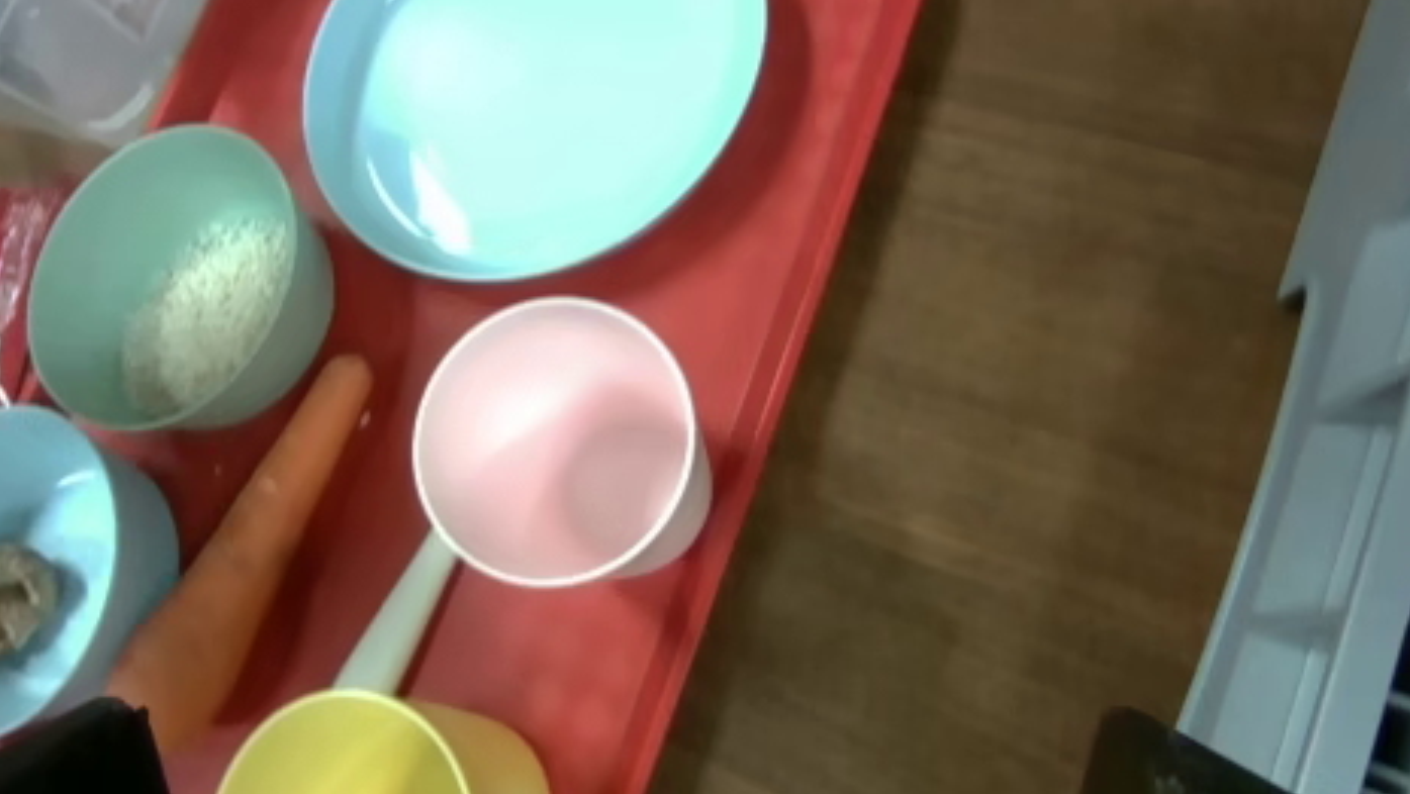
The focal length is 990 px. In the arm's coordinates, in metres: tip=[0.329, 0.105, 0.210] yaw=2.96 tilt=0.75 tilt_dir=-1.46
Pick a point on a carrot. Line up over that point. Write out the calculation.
Carrot: pixel (180, 665)
Spot straight below the gripper: (801, 705)
Offset right in the picture ≈ -0.200 m
Offset up in the picture ≈ 0.010 m
Picture right, in the arm's axes = (cos(yaw), sin(yaw)) = (cos(2.96), sin(2.96)) = (-0.984, 0.181)
Picture up, in the arm's axes = (-sin(yaw), cos(yaw)) = (-0.181, -0.984)
Move = offset right × picture right + offset up × picture up = -0.200 × (-0.984, 0.181) + 0.010 × (-0.181, -0.984) = (0.195, -0.046) m
Target = tip + move = (0.329, 0.105) + (0.195, -0.046) = (0.524, 0.059) m
Distance to move = √(0.195² + (-0.046)²) = 0.200 m
Already lined up (within 0.02 m)? 0.200 ≥ 0.02, so no
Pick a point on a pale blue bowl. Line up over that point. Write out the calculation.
Pale blue bowl: pixel (10, 483)
Spot straight below the gripper: (801, 705)
Offset right in the picture ≈ -0.303 m
Offset up in the picture ≈ 0.078 m
Picture right, in the arm's axes = (cos(yaw), sin(yaw)) = (cos(2.96), sin(2.96)) = (-0.984, 0.181)
Picture up, in the arm's axes = (-sin(yaw), cos(yaw)) = (-0.181, -0.984)
Move = offset right × picture right + offset up × picture up = -0.303 × (-0.984, 0.181) + 0.078 × (-0.181, -0.984) = (0.284, -0.132) m
Target = tip + move = (0.329, 0.105) + (0.284, -0.132) = (0.613, -0.027) m
Distance to move = √(0.284² + (-0.132)²) = 0.313 m
Already lined up (within 0.02 m)? 0.313 ≥ 0.02, so no
